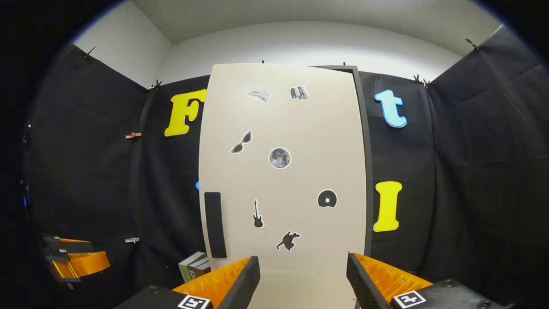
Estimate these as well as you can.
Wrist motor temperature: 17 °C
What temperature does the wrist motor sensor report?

The wrist motor sensor reports 17 °C.

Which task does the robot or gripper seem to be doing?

Possibly opening or closing a cabinet door

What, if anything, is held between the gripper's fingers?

The gripper doesn't appear to be holding anything.

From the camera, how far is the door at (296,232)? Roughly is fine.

351 mm

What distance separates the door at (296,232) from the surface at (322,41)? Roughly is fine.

1341 mm

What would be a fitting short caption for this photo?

Gripper facing a sticker-covered cabinet door

